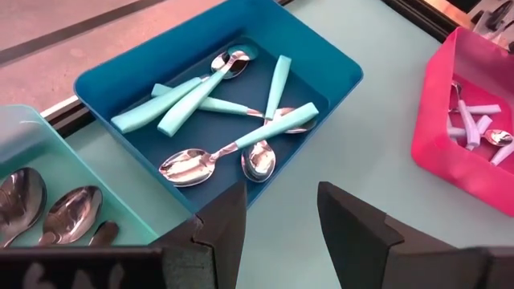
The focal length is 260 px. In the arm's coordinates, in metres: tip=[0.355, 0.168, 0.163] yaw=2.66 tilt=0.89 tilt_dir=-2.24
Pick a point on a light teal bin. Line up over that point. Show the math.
Light teal bin: at (19, 132)
Going straight down, the gripper lands at: (231, 251)
Offset right in the picture: about -0.192 m
Offset up in the picture: about 0.083 m
Picture right, in the arm's axes = (cos(yaw), sin(yaw)) = (cos(2.66), sin(2.66)) = (-0.886, 0.463)
Picture up, in the arm's axes = (-sin(yaw), cos(yaw)) = (-0.463, -0.886)
Move = offset right * picture right + offset up * picture up = -0.192 * (-0.886, 0.463) + 0.083 * (-0.463, -0.886) = (0.132, -0.162) m
Target = tip + move = (0.355, 0.168) + (0.132, -0.162) = (0.487, 0.006) m
Length of the move = sqrt(0.132^2 + (-0.162)^2) = 0.209 m
Lined up before the move (within 0.02 m)? 0.209 >= 0.02, so no
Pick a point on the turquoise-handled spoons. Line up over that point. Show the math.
Turquoise-handled spoons: at (197, 101)
Going straight down, the gripper lands at: (231, 251)
Offset right in the picture: about -0.050 m
Offset up in the picture: about 0.152 m
Picture right, in the arm's axes = (cos(yaw), sin(yaw)) = (cos(2.66), sin(2.66)) = (-0.886, 0.463)
Picture up, in the arm's axes = (-sin(yaw), cos(yaw)) = (-0.463, -0.886)
Move = offset right * picture right + offset up * picture up = -0.050 * (-0.886, 0.463) + 0.152 * (-0.463, -0.886) = (-0.026, -0.158) m
Target = tip + move = (0.355, 0.168) + (-0.026, -0.158) = (0.329, 0.010) m
Length of the move = sqrt((-0.026)^2 + (-0.158)^2) = 0.160 m
Lined up before the move (within 0.02 m)? 0.160 >= 0.02, so no
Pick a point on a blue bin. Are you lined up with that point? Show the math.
Blue bin: at (329, 59)
Going straight down, the gripper lands at: (231, 251)
Offset right in the picture: about 0.107 m
Offset up in the picture: about 0.224 m
Picture right, in the arm's axes = (cos(yaw), sin(yaw)) = (cos(2.66), sin(2.66)) = (-0.886, 0.463)
Picture up, in the arm's axes = (-sin(yaw), cos(yaw)) = (-0.463, -0.886)
Move = offset right * picture right + offset up * picture up = 0.107 * (-0.886, 0.463) + 0.224 * (-0.463, -0.886) = (-0.199, -0.149) m
Target = tip + move = (0.355, 0.168) + (-0.199, -0.149) = (0.156, 0.019) m
Length of the move = sqrt((-0.199)^2 + (-0.149)^2) = 0.249 m
Lined up (within 0.02 m)? 0.249 >= 0.02, so no
